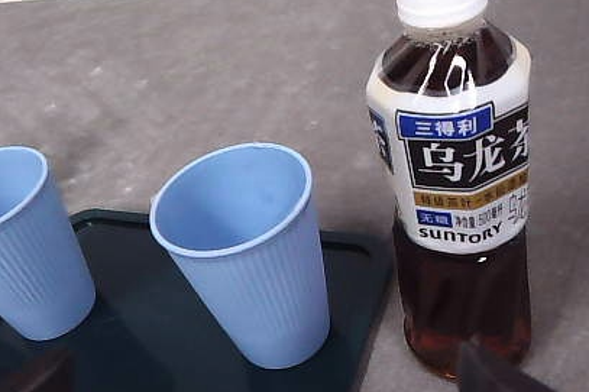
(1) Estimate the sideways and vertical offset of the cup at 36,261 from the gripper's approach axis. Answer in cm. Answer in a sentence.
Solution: It's 13.3cm left and 9.4cm down in the gripper's frame.
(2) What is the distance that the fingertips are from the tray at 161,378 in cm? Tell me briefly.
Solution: About 27.3cm from the tray.
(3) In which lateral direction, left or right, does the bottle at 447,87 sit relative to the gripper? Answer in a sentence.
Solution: Pretty sure it's right.
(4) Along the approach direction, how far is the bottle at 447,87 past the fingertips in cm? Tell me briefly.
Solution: Looks like 12.2cm.
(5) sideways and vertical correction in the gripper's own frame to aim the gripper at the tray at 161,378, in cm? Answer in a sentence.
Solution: It's 6.1cm left and 15.7cm down.
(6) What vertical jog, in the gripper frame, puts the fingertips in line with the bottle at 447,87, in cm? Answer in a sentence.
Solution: Move the gripper 3.0cm up.
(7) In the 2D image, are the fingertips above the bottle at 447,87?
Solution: No.
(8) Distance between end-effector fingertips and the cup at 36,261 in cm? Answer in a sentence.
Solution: Distance is 29.1cm.
